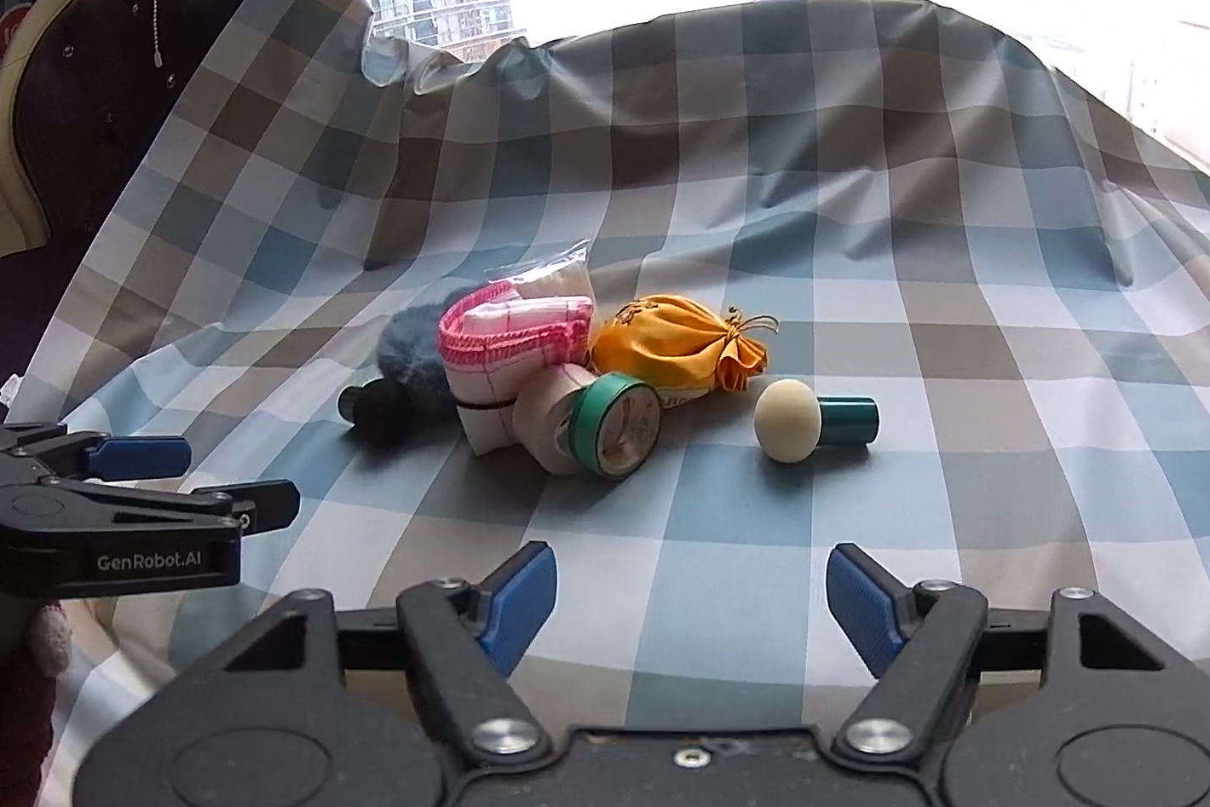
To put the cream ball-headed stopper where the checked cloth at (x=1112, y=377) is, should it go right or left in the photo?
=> right
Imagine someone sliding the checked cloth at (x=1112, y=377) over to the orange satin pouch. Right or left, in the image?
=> left
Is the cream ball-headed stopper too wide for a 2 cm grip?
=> yep
